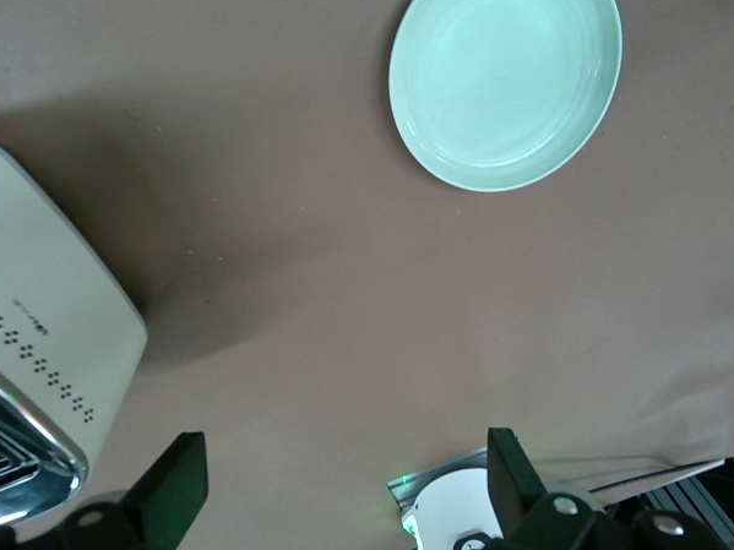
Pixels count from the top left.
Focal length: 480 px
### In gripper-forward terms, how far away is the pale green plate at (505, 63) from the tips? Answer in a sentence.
In the pointing direction, the distance still to close between the jaws and the pale green plate at (505, 63) is 25.5 centimetres.

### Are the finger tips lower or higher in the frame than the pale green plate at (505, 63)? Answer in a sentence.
In the frame, the finger tips appear lower than the pale green plate at (505, 63).

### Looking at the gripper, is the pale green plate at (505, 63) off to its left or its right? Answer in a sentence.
To bring the tool in line with the pale green plate at (505, 63), nudge it right.

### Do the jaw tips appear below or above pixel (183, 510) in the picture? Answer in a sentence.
The jaw tips appear above pixel (183, 510) in the picture.

